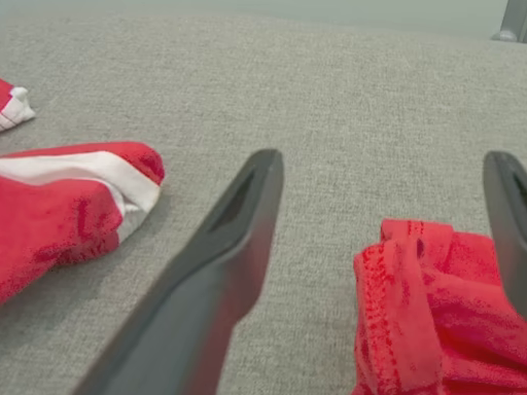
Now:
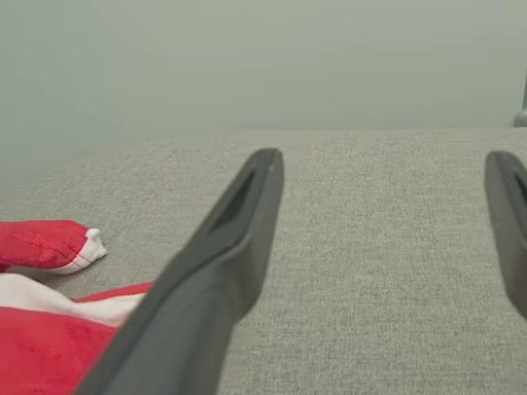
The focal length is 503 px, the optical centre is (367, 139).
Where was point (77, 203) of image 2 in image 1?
[5, 62]
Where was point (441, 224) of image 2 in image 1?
[410, 123]
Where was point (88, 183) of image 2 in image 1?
[20, 43]
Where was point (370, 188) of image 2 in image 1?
[337, 80]
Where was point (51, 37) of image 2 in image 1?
out of view
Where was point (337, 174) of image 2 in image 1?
[303, 62]
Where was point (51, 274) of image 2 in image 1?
out of view
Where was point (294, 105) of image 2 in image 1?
out of view
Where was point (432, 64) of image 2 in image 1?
out of view
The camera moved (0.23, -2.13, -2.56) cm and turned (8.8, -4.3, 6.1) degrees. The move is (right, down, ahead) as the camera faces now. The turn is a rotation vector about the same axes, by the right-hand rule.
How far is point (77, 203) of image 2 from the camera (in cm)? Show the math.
In image 1: (5, 62)
Lens distortion: too large to triangulate
Depth: about 35.4 cm
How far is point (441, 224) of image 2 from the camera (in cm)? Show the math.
In image 1: (410, 123)
Lens distortion: small
Corrected for the turn = (410, 123) rotated by (-8.8, 4.3, -6.1) degrees = (451, 194)
Shift in y = 194 - 224 = -30 px
Pixels from centre = 194 - 139 = 55 px
Depth = (focal length * move down - pixels from centre * move ahead) / shift = (503 * (-2.13) - 55 * (-2.56)) / (-30) = (-1071.39 - (-140.8)) / (-30) = -930.59 / (-30) = 31.0 cm
